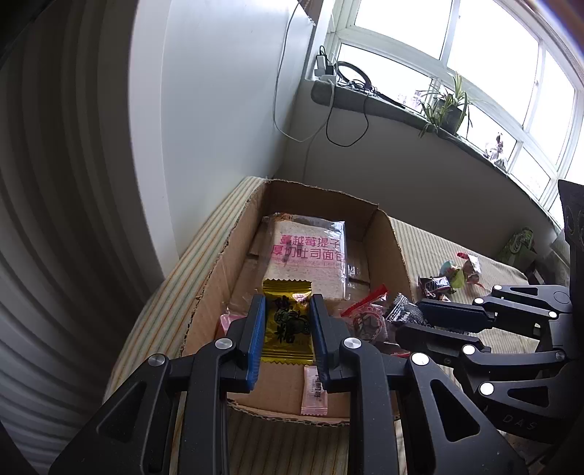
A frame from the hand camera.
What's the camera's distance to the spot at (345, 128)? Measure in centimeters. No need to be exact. 65 cm
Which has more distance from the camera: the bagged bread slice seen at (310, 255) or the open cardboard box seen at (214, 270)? the bagged bread slice
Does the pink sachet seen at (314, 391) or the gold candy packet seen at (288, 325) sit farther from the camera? the pink sachet
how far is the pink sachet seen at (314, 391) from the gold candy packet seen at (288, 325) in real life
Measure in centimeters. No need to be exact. 9 cm
